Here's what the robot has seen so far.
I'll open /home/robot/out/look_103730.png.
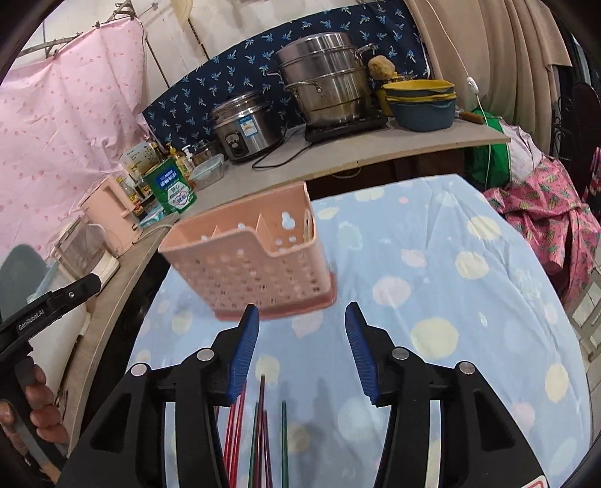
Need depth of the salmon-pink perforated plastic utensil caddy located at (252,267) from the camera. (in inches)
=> 9.5 inches
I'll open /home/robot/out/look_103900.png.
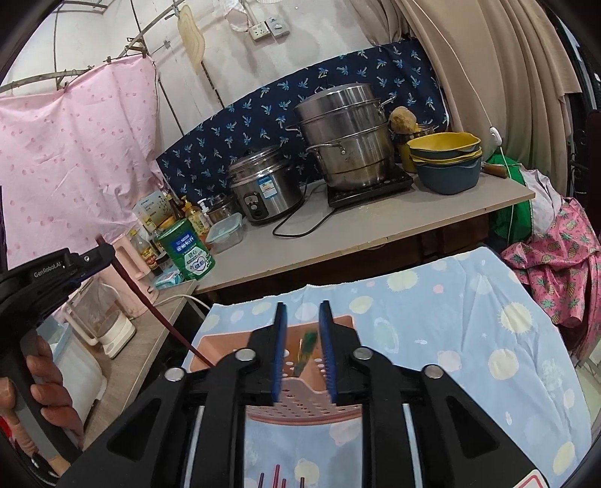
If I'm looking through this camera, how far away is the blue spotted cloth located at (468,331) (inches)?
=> 10.4 inches
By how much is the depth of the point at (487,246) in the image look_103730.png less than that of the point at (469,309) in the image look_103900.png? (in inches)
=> 1.6 inches
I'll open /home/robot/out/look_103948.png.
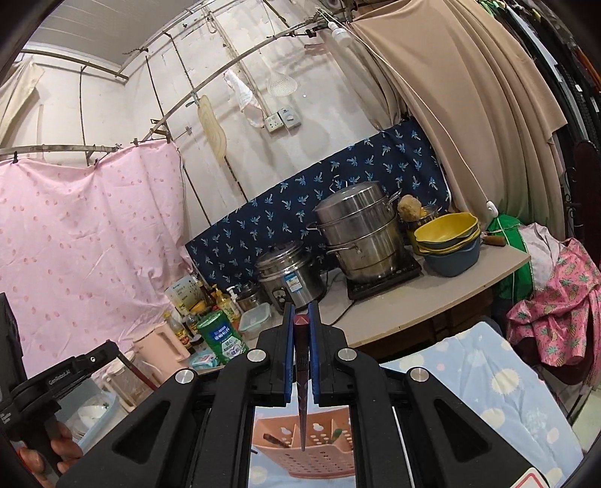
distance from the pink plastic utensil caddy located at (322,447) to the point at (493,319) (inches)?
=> 32.0 inches
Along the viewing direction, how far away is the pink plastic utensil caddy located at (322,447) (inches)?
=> 8.8 inches
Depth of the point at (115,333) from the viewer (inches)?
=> 25.7 inches
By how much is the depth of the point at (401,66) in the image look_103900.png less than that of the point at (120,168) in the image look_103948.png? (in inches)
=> 8.8 inches
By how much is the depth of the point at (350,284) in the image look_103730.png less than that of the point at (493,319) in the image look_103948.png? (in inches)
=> 13.1 inches
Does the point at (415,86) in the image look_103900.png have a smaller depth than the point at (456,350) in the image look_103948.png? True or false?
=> false
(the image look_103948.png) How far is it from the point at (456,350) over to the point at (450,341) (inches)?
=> 1.6 inches
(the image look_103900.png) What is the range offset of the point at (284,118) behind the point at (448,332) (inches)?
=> 23.7 inches
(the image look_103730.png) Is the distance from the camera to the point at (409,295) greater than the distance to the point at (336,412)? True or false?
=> true
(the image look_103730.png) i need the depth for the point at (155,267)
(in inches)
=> 26.4 inches
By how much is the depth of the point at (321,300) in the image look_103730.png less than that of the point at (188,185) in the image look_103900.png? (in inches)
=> 32.8 inches
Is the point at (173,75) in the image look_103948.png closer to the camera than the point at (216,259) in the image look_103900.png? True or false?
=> false
